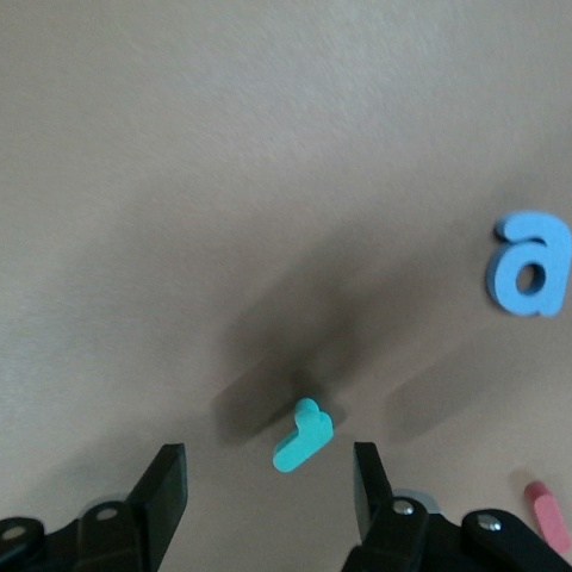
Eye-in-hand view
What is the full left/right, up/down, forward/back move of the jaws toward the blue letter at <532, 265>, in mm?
right 89 mm / up 72 mm / back 2 mm
